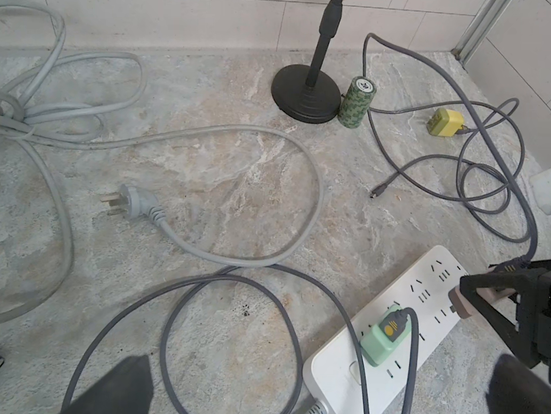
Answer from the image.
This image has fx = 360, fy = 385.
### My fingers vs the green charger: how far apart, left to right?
For the green charger: 62 mm right.

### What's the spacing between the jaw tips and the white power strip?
That's about 334 mm.

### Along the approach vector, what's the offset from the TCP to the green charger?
Around 146 mm to go.

